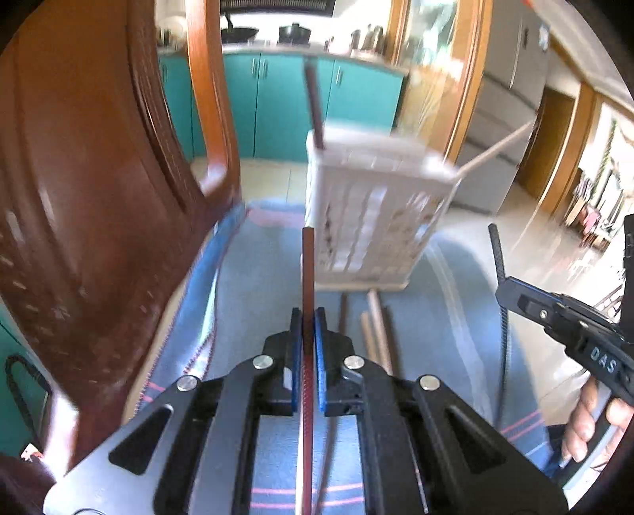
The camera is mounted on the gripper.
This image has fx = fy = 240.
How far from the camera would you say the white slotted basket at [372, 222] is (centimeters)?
About 22.1 centimeters.
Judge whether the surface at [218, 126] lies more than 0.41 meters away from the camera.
No.
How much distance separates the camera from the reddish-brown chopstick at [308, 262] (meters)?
About 0.146 meters.
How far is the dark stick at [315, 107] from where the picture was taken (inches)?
About 5.7 inches.
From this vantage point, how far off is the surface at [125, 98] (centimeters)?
About 10.2 centimeters.
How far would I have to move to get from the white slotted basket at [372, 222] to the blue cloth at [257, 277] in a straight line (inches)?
About 5.5 inches.
